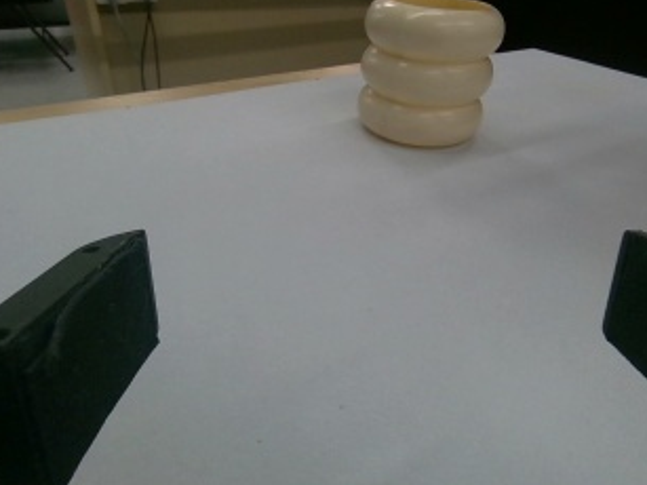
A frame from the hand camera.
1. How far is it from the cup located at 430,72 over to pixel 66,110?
333 mm
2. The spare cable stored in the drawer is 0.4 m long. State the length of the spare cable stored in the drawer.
The spare cable is 0.4 m long.
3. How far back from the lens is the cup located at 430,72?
322 mm
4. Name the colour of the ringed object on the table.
Cream or ivory.
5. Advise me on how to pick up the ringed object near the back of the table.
Grip it gently around the sides.
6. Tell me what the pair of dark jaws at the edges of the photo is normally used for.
They are normally used for gripping and holding objects.
